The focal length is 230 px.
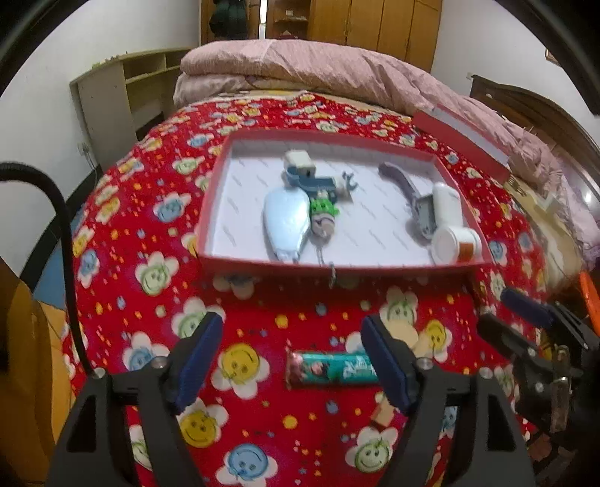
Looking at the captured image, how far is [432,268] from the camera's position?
162mm

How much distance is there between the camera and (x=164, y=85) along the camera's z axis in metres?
1.41

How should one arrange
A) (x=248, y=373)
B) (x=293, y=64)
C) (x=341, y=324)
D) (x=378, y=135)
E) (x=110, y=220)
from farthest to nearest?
(x=293, y=64) → (x=378, y=135) → (x=110, y=220) → (x=341, y=324) → (x=248, y=373)

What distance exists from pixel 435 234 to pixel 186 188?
258 mm

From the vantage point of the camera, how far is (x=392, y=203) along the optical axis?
0.23 meters

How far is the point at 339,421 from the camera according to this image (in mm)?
126

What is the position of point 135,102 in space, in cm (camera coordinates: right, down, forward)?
(-112.3, -112.2, 110.0)

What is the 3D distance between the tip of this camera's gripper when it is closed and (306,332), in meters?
0.04

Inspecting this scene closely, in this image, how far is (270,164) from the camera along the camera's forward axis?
0.25 m

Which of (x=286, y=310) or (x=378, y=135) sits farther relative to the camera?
(x=378, y=135)

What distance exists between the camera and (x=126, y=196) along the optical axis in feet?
0.67

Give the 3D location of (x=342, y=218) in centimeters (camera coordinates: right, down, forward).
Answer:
(5.0, -3.6, 21.4)

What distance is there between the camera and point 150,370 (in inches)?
2.53

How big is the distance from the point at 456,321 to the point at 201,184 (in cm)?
29.1

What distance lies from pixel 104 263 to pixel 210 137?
0.23 m

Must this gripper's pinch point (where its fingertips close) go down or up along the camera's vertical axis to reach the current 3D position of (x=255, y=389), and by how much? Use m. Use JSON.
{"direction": "down", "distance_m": 0.056}

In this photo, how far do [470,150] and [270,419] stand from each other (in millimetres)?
600

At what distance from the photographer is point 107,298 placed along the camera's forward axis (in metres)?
0.15

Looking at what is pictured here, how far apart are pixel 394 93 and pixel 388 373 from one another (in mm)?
863

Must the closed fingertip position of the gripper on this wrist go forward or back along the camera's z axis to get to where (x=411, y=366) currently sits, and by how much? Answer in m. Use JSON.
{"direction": "back", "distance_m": 0.061}

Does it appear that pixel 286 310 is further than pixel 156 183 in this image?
No

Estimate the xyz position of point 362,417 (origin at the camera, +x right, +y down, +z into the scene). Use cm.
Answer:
(5.1, 11.4, 12.8)

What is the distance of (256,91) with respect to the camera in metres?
0.60

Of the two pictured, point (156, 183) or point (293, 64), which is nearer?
point (156, 183)

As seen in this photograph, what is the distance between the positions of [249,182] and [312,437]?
0.23 m

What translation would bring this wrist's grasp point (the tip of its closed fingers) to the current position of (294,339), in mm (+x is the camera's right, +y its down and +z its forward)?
(4, 25, 26)

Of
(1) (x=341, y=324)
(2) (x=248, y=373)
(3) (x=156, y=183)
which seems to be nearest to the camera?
(2) (x=248, y=373)
